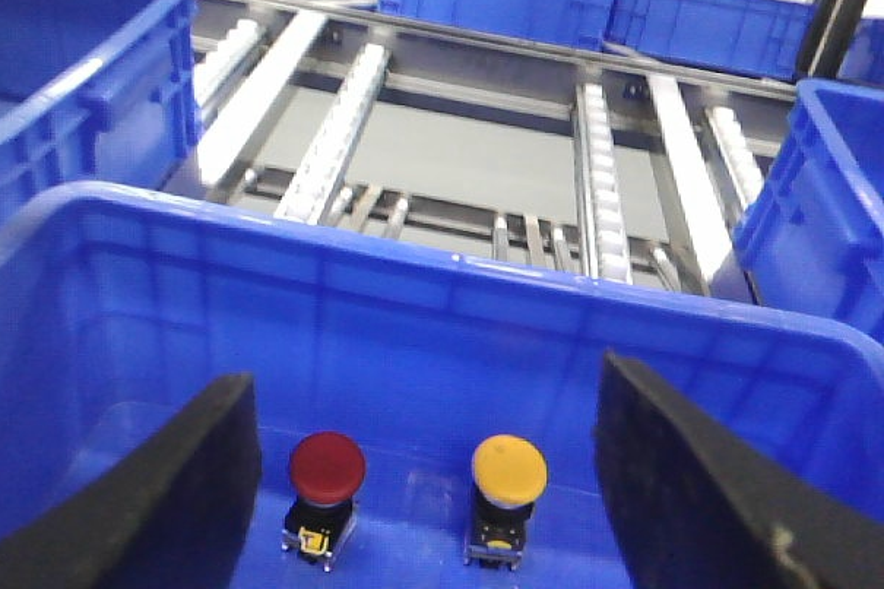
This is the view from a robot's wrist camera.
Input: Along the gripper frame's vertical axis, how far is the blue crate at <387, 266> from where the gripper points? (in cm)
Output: Shift 8.0 centimeters down.
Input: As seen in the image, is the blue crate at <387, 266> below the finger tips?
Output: No.
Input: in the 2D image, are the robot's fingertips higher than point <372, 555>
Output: Yes.
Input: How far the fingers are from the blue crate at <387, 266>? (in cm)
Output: 25.3 centimeters away.
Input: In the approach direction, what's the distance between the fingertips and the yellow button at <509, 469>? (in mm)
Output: Around 207 millimeters to go.
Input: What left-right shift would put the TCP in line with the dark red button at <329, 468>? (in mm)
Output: From here, 46 millimeters to the left.
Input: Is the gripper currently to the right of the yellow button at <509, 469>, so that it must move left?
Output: No
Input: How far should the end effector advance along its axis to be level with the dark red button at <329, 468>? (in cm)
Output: It's 19.8 centimeters.
